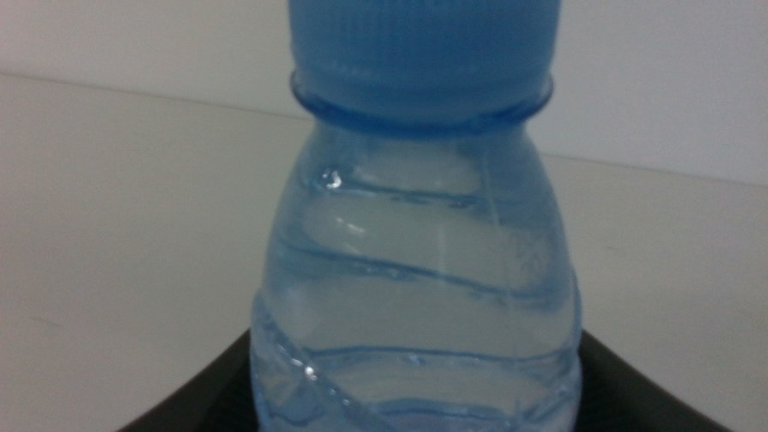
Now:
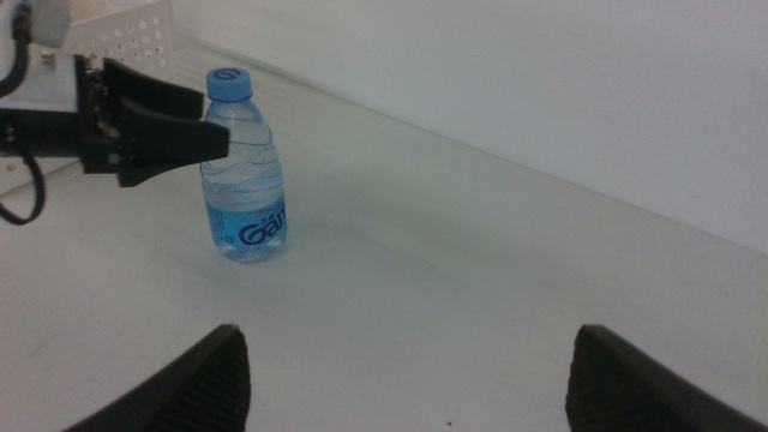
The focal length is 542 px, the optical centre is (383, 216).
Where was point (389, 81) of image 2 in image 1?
[65, 22]
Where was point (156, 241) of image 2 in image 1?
out of view
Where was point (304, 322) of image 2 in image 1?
out of view
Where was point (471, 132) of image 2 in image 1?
[204, 79]
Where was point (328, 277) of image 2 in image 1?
out of view
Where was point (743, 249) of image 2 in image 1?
[623, 174]
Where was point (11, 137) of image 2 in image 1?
moved
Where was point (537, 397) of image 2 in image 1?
out of view
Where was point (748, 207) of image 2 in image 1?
[616, 104]
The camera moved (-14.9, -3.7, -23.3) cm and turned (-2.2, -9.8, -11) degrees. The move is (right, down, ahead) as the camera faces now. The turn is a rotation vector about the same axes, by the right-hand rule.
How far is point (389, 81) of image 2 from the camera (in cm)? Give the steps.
Match in image 1: (65, 22)
Lens distortion: small
Without the rotation = (65, 22) rotated by (2.2, 9.8, 11) degrees = (216, -32)
Parallax in x = 216 − 389 = -173 px
Pixels from centre = 216 − 383 = -167 px
Depth = (focal length × move right − pixels from centre × move ahead) ÷ parallax = (542 × (-14.9) − (-167) × (-23.3)) ÷ (-173) = (-8075.8 − 3891.1) ÷ (-173) = -11966.9 ÷ (-173) = 69.2 cm
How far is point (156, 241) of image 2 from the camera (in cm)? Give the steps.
Match in image 1: out of view, so can't triangulate
Depth by eye ≈ 51.4 cm
